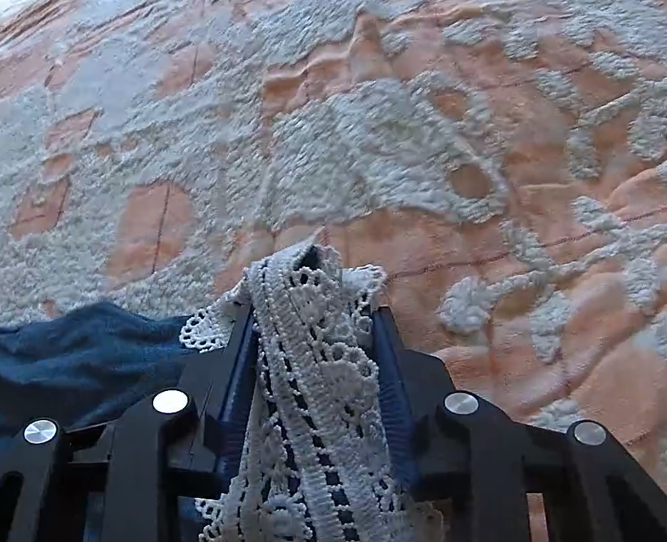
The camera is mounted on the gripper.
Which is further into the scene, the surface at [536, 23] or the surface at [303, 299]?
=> surface at [536, 23]
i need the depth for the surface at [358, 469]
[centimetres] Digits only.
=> 9.1
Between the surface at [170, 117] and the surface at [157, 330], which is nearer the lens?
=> surface at [157, 330]
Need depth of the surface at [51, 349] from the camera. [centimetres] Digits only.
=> 14.8
